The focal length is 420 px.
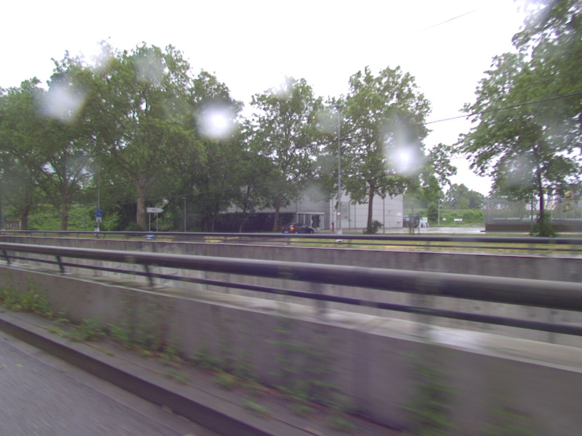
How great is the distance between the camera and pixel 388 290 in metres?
11.2

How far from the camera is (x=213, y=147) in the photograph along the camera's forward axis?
40416mm

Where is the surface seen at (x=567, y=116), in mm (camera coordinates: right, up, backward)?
(16089, 5752, -24064)

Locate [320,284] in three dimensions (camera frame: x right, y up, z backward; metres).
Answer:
(0.89, -1.95, -12.64)

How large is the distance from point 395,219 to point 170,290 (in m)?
63.8

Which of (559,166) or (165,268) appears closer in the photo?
(165,268)

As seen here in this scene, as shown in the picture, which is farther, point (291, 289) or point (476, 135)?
point (476, 135)

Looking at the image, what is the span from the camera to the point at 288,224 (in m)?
55.6

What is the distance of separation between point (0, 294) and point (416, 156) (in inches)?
1181

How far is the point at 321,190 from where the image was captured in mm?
43914

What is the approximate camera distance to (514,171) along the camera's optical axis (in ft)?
116

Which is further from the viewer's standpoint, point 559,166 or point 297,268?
point 559,166

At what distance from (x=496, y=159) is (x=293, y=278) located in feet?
106

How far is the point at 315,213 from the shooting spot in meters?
62.5

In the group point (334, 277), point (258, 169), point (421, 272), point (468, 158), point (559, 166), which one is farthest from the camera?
point (258, 169)

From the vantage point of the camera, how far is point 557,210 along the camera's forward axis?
42080mm

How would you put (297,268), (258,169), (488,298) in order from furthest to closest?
(258,169)
(297,268)
(488,298)

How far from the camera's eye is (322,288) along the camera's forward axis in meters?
12.6

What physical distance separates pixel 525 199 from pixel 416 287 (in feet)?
102

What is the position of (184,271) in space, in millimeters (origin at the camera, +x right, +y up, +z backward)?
(-4295, -2093, -17086)

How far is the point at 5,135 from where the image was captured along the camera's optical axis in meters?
51.6

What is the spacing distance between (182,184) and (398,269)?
4783 centimetres

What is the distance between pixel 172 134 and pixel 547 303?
1273 inches
